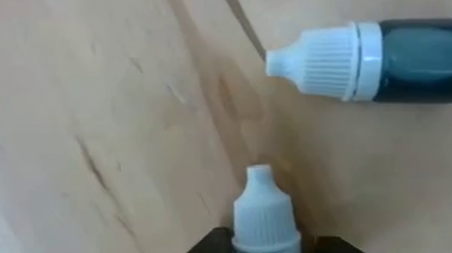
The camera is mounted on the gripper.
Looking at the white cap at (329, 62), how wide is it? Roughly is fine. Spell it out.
Fourteen millimetres.
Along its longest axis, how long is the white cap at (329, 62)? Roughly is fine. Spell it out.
Twenty-five millimetres.
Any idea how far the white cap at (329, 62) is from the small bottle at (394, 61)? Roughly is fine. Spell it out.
Thirteen millimetres.
